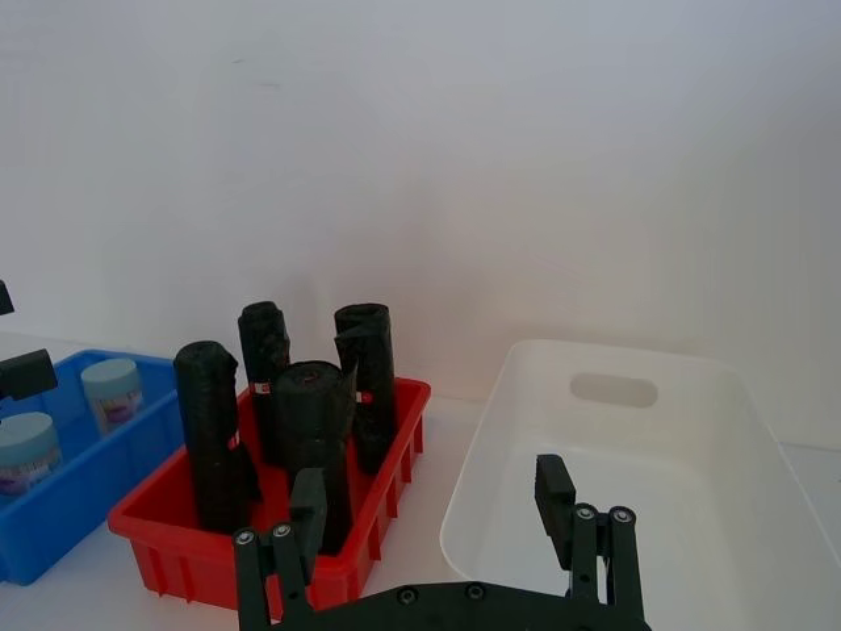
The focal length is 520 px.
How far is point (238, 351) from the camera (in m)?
0.691
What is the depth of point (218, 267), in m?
0.652
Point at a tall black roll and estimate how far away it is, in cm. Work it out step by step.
Position in the image: (205, 367)
Edge pixels: (185, 442), (238, 433)
Span in pixels = √((238 - 185)² + (442 - 433)²) = 54 px
Real span ≈ 3.8 cm
Depth = focal length × real span / span in pixels = 520 × 3.8 / 54 = 36.6 cm
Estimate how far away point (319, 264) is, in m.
0.612
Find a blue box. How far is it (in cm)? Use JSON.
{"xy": [50, 518], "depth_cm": 38.5}
